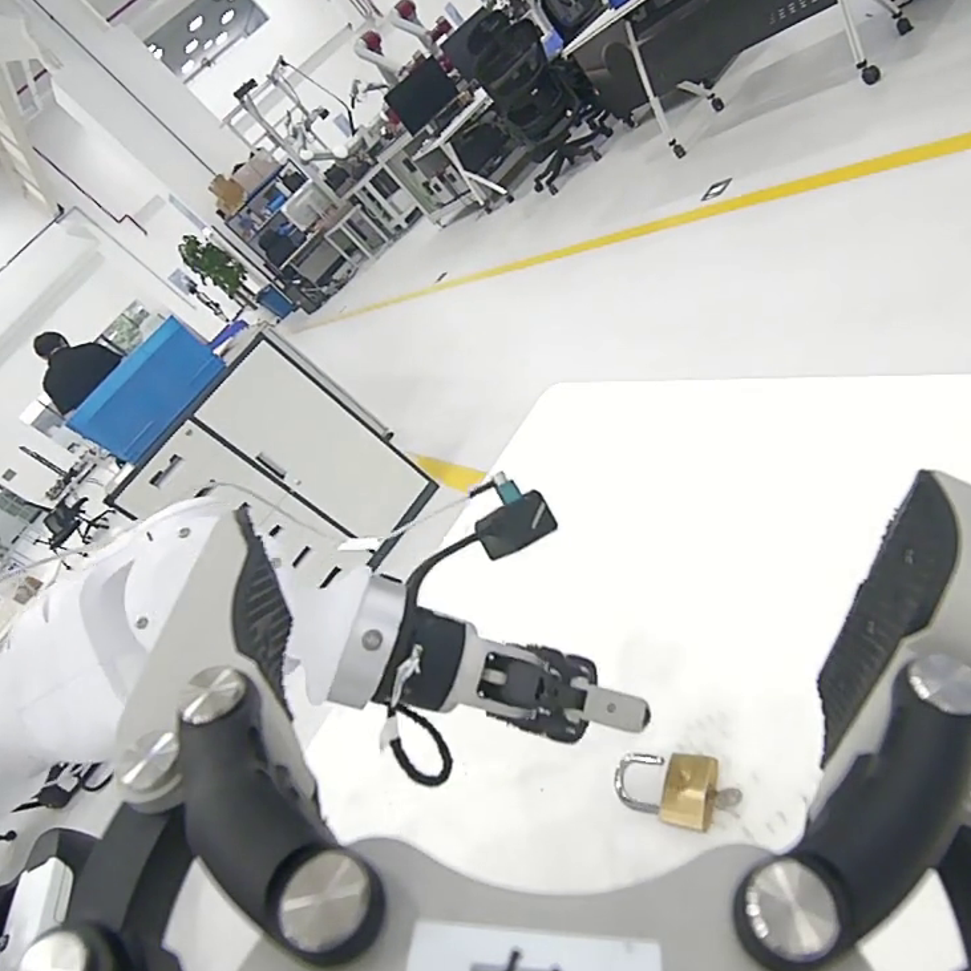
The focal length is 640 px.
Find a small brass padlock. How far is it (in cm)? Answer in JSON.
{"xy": [691, 798], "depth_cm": 40.4}
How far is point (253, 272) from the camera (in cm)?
628.9
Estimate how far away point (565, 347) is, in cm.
277.4
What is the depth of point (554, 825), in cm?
47.7
